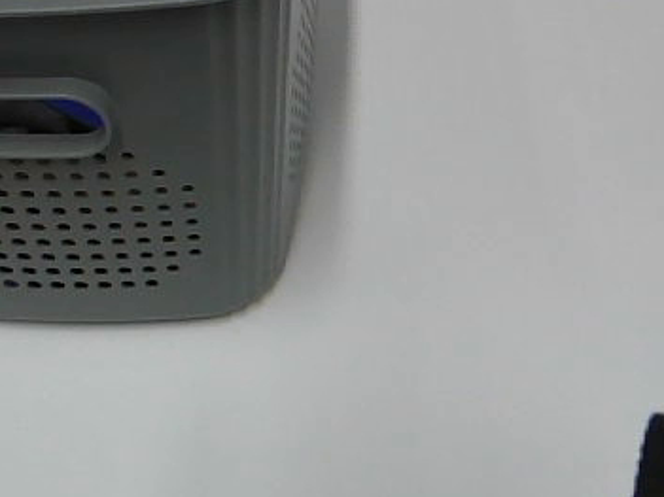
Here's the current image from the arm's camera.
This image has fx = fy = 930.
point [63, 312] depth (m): 0.417
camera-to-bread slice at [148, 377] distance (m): not found
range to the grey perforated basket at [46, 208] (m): 0.358
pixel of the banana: banana not visible
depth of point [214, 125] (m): 0.332
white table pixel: [576, 169]
